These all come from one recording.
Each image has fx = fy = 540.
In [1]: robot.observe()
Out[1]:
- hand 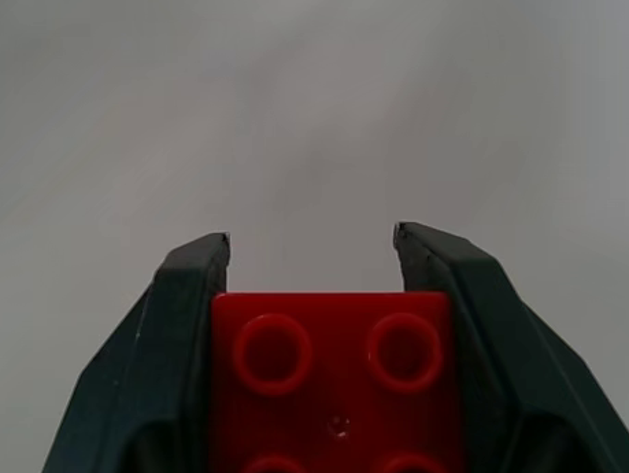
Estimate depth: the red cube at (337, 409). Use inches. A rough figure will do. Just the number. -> 3
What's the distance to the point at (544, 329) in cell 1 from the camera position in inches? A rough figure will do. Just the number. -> 3
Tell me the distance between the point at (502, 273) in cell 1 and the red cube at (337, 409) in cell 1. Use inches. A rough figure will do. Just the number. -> 1
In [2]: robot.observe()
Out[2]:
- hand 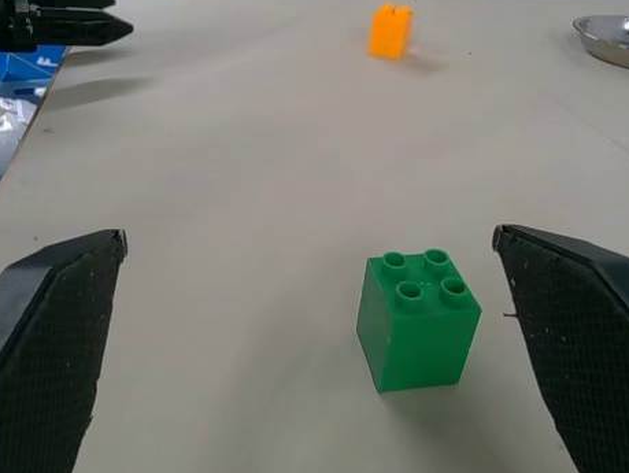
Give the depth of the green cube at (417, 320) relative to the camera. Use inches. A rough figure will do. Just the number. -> 7
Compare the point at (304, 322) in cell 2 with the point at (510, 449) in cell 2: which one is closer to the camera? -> point at (510, 449) in cell 2
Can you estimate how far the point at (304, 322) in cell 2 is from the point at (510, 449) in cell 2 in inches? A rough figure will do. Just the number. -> 3
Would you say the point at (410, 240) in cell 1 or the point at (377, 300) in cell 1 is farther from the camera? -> point at (410, 240) in cell 1
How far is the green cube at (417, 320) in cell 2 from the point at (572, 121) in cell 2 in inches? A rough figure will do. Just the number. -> 12
